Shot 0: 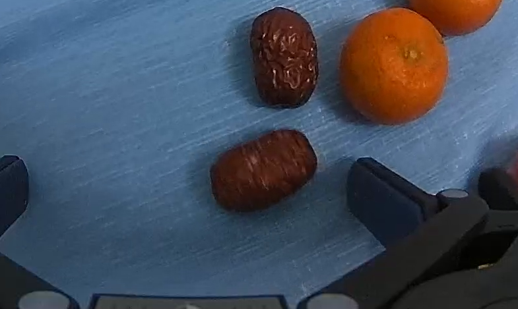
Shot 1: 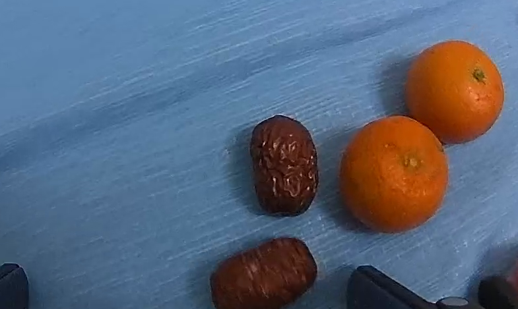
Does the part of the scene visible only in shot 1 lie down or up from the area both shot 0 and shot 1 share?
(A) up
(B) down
(A) up
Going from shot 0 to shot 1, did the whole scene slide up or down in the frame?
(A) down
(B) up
(A) down
